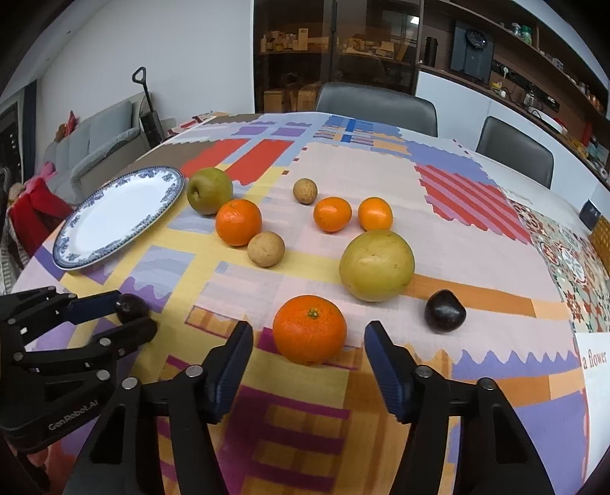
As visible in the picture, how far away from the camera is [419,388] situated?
0.218ft

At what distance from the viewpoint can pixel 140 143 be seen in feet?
4.70

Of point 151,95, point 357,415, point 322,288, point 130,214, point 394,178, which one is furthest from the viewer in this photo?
point 151,95

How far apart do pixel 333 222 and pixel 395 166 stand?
0.684 feet

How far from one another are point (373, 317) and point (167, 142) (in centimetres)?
56.5

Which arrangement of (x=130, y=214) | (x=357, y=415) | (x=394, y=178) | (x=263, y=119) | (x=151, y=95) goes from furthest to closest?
1. (x=151, y=95)
2. (x=263, y=119)
3. (x=394, y=178)
4. (x=130, y=214)
5. (x=357, y=415)

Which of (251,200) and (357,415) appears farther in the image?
(251,200)

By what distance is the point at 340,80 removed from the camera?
1.02 meters

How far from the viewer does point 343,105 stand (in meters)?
0.56

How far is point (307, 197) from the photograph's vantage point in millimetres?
230

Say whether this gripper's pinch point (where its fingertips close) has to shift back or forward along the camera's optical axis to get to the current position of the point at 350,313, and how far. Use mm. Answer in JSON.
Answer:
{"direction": "forward", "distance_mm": 26}

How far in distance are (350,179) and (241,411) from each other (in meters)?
0.27

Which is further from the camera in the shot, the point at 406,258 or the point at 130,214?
the point at 130,214

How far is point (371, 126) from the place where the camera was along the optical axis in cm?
50.9

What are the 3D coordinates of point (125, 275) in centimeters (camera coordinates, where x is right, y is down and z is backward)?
(-16.8, 1.2, -16.8)

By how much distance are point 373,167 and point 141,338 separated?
343 mm

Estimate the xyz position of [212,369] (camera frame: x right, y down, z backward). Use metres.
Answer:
(-0.035, 0.039, -0.075)

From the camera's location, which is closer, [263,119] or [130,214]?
[130,214]

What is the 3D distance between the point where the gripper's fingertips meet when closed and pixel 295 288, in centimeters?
4.5

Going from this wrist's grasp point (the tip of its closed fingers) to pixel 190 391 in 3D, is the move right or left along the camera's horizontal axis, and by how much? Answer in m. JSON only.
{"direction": "left", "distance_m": 0.040}

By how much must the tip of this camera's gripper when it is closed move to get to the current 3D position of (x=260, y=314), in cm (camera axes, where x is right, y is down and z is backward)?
(-3.3, -0.2, -2.4)

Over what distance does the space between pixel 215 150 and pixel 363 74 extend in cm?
116.2

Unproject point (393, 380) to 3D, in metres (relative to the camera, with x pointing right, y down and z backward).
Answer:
(0.030, 0.042, -0.073)

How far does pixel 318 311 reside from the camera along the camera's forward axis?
4.71 inches

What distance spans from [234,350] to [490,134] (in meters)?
0.97

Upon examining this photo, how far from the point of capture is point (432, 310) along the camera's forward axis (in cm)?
13.9

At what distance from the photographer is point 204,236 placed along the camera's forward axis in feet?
0.67
